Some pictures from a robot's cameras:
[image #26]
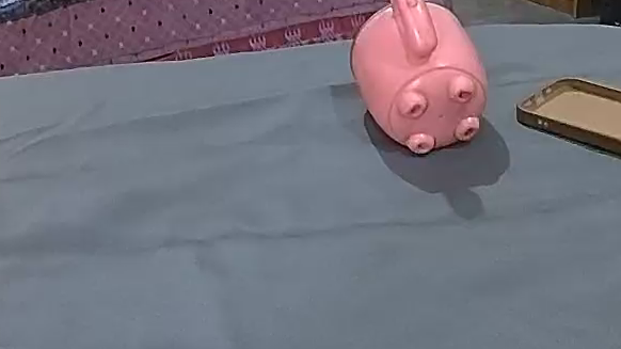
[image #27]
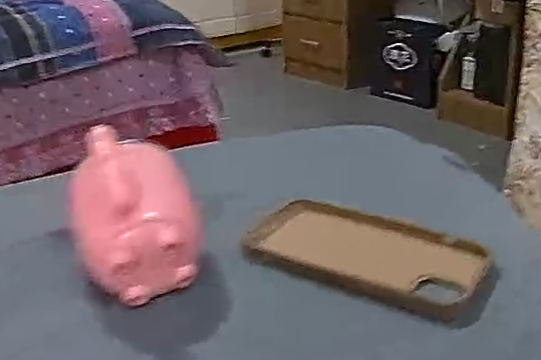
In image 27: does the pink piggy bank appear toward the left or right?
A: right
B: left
B
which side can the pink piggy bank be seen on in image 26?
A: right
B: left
A
